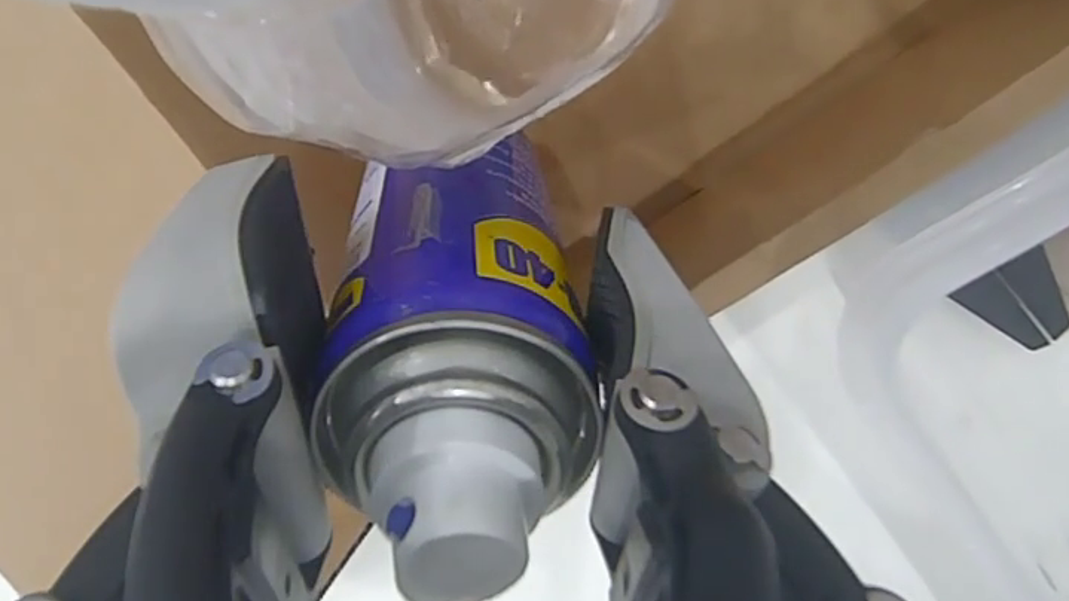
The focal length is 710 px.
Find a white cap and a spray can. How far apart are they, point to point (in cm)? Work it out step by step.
White cap: at (460, 497), depth ≈ 9.2 cm
Spray can: at (454, 415), depth ≈ 10.0 cm
Gap across the image ≈ 0.9 cm
Depth gap = 10.0 - 9.2 = 0.8 cm
Total distance = √(gap across the image² + depth gap²) = √(0.9² + 0.8²) = 1.2 cm
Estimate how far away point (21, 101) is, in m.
0.185
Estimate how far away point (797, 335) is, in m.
0.212
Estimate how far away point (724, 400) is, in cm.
9.8
